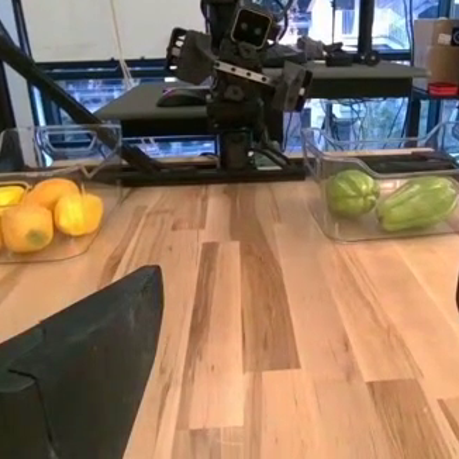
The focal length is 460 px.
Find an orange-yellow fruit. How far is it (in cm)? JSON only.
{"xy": [28, 228], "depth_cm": 50.5}
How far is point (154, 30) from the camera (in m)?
3.131
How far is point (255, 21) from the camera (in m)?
0.571
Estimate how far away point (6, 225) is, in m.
0.502
